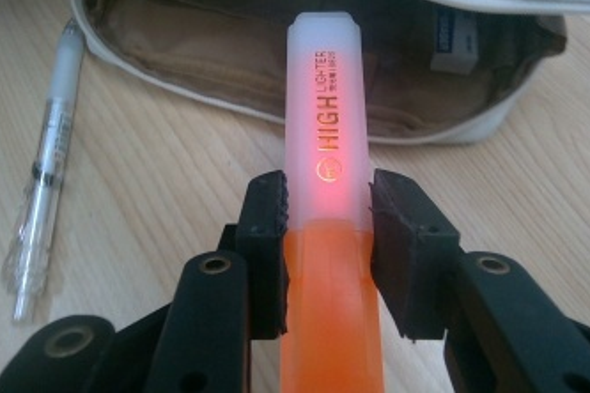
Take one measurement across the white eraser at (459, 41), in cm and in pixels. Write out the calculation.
Actual size ≈ 1.7 cm
Edges: (436, 38), (476, 44)
Size in the image = √((476 - 436)² + (44 - 38)²) = 40 px
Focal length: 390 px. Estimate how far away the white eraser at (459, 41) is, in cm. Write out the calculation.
Distance = focal length × actual size / size in the image = 390 × 1.7 / 40 = 16.6 cm
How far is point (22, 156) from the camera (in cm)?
17.5
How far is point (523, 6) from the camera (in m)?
0.116
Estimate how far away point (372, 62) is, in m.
0.166
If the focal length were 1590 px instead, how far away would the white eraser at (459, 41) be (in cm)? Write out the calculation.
Distance = focal length × actual size / size in the image = 1590 × 1.7 / 40 = 67.6 cm
